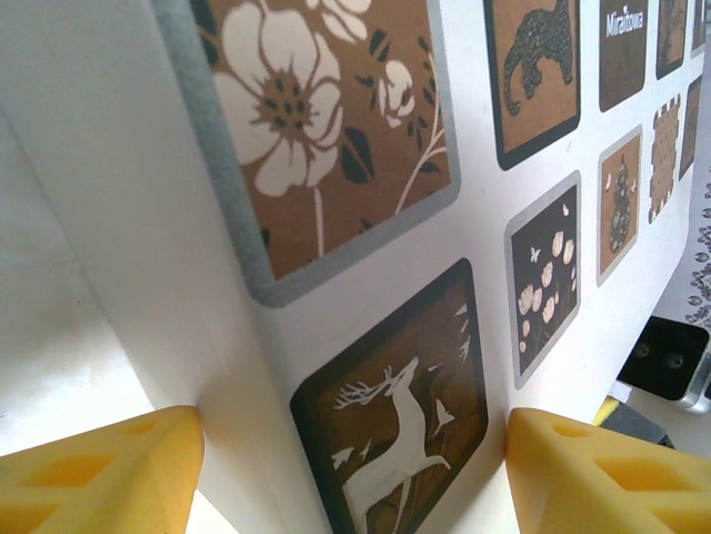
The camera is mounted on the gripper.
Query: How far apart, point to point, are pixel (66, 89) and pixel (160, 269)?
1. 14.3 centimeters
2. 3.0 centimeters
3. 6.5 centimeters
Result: 2.
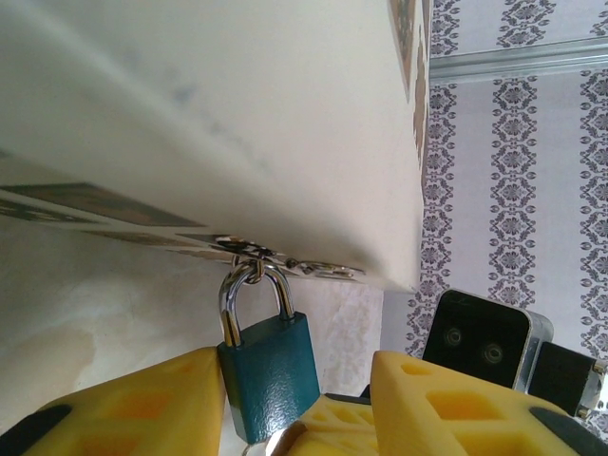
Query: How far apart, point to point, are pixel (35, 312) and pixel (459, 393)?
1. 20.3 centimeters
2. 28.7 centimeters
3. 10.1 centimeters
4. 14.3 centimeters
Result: 3.
